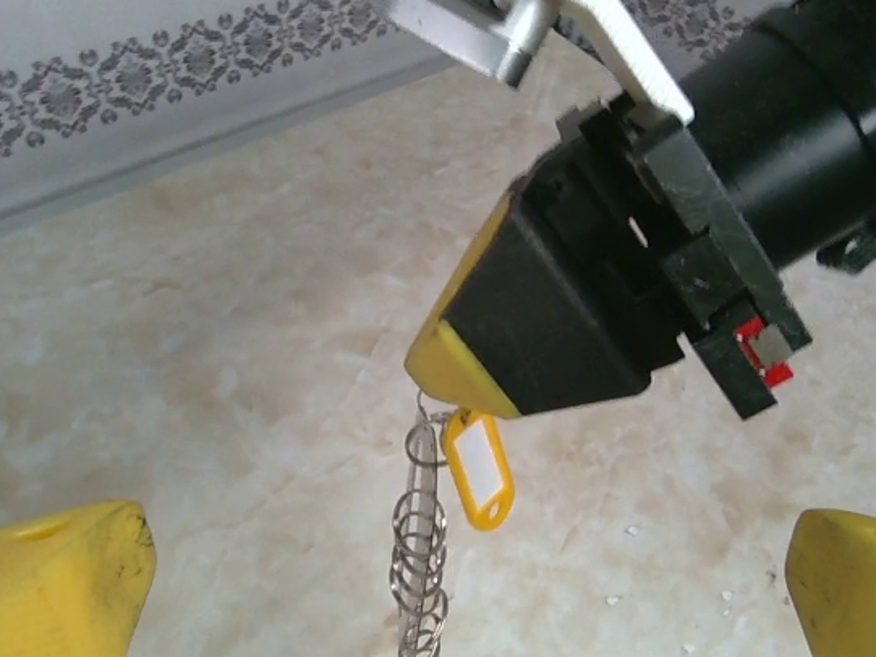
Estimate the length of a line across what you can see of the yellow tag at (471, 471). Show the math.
True span ≈ 2.0 cm
Edge pixels: (451, 477), (506, 461)
Span in pixels = √((506 − 451)² + (477 − 461)²) = 57 px
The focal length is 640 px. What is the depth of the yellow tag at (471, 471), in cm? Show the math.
Depth = focal length × true span ÷ span in pixels = 640 × 2.0 ÷ 57 = 22.5 cm
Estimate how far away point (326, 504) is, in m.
0.424
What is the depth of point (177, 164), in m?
0.597
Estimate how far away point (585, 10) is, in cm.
13.9
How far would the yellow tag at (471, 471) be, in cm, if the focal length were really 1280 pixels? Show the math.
Depth = focal length × true span ÷ span in pixels = 1280 × 2.0 ÷ 57 = 44.9 cm
